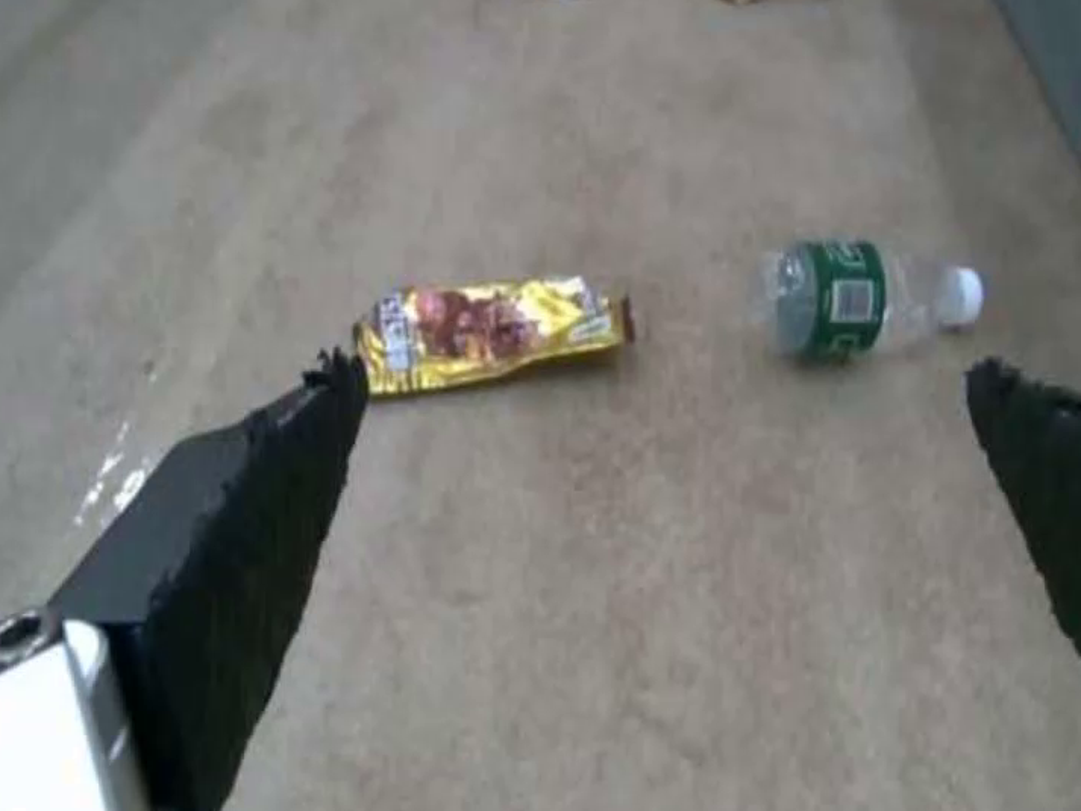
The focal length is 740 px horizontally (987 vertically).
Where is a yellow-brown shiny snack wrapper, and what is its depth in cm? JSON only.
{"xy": [428, 340], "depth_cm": 52.8}
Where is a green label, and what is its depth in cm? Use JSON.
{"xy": [848, 267], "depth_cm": 49.3}
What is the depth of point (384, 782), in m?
0.365
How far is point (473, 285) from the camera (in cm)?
55.1
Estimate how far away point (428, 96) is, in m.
0.744
